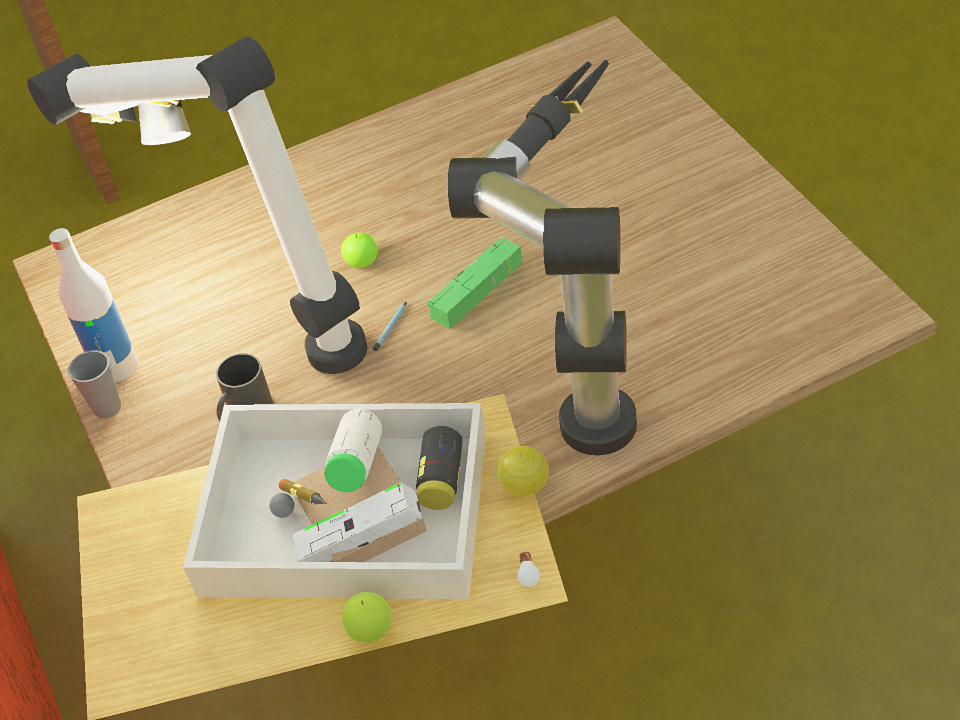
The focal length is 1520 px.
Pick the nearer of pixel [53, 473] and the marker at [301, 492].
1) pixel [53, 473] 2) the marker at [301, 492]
2)
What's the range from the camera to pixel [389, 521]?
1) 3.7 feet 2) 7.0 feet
2)
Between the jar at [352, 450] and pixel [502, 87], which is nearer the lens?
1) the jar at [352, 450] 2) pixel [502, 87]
1)
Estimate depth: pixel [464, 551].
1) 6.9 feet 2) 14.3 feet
1)
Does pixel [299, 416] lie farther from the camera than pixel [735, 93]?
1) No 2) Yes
1)
